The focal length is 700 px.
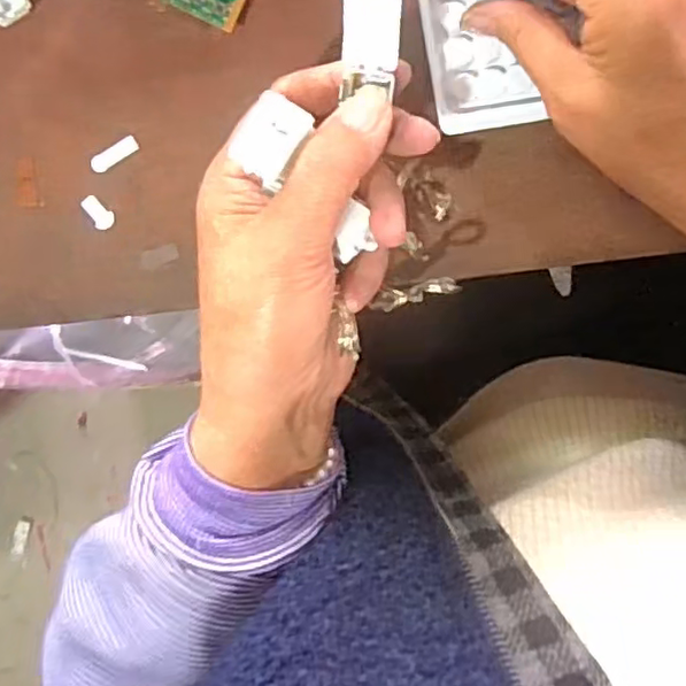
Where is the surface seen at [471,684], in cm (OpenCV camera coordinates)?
(4.0, 10.0, 23.9)

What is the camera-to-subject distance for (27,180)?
1.099 feet

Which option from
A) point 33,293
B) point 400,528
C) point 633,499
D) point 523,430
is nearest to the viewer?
point 400,528

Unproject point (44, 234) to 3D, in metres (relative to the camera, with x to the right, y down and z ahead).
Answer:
(-0.142, -0.054, 0.339)

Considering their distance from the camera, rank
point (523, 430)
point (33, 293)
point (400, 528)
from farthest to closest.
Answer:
1. point (523, 430)
2. point (33, 293)
3. point (400, 528)

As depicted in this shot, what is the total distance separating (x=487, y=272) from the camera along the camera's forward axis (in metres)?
0.326

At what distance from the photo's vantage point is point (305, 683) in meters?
0.239

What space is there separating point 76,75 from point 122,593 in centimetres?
22.5

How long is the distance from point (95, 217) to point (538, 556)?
243mm

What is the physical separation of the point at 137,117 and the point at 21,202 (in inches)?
2.70

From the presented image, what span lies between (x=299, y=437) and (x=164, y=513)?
59mm

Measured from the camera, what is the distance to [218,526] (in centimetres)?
28.0

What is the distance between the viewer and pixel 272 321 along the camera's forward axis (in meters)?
0.249

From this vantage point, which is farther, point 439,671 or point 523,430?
point 523,430

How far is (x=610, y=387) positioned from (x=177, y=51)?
0.992 ft

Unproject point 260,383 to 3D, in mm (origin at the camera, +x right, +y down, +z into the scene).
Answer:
(-28, 11, 257)

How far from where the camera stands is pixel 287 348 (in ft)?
0.839

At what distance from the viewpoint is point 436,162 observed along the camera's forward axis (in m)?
0.317

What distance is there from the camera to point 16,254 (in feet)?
1.116

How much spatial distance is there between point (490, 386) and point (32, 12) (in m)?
0.329

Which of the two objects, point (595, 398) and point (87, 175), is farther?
point (595, 398)

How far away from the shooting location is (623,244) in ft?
1.008

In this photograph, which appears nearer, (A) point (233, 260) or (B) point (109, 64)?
(A) point (233, 260)
